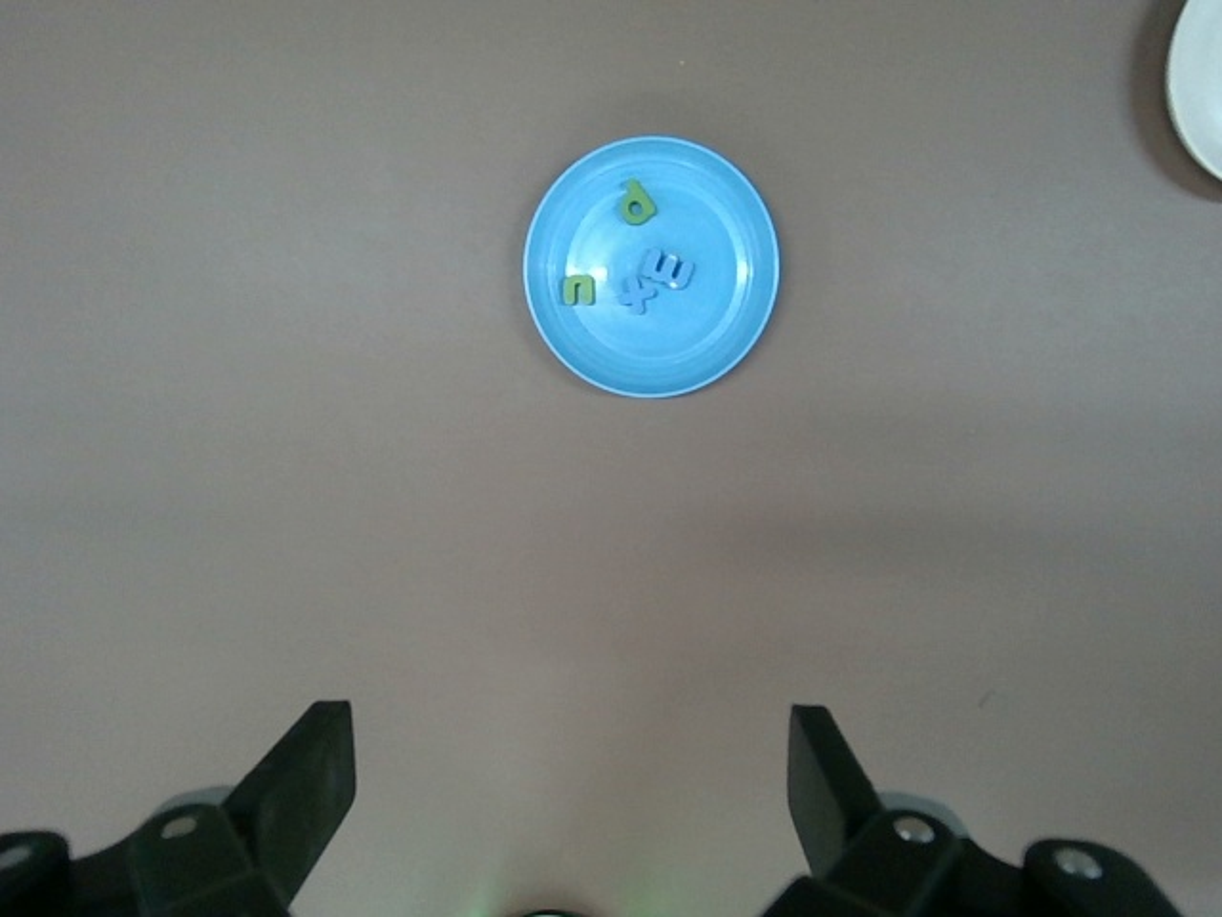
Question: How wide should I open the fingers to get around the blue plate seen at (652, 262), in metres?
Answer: 0.200m.

